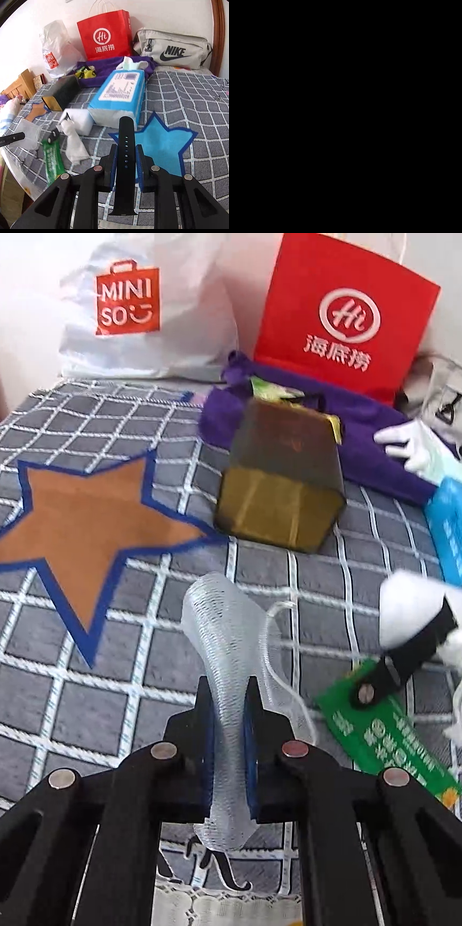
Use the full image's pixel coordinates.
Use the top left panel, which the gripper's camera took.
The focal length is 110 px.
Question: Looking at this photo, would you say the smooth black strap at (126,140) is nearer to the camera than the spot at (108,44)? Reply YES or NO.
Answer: YES

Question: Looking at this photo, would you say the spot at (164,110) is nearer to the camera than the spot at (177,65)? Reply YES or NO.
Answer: YES

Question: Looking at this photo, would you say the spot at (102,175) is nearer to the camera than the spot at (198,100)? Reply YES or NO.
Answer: YES

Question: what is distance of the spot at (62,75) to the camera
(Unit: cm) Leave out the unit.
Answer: 53.5

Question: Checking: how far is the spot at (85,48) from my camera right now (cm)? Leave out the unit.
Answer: 47.0

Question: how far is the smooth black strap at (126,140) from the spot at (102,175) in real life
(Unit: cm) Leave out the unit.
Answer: 5.3

